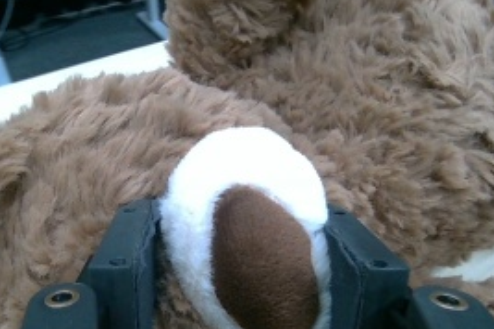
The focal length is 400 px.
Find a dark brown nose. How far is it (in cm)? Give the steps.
Location: (267, 265)
Edges: (213, 268), (311, 268)
Size in the image = 311 - 213 = 98 px
Physical size: about 2.1 cm
Depth = focal length * physical size / size in the image = 400 * 2.1 / 98 = 8.6 cm
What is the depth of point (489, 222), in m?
0.149
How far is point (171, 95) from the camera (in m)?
0.125
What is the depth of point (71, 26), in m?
2.000
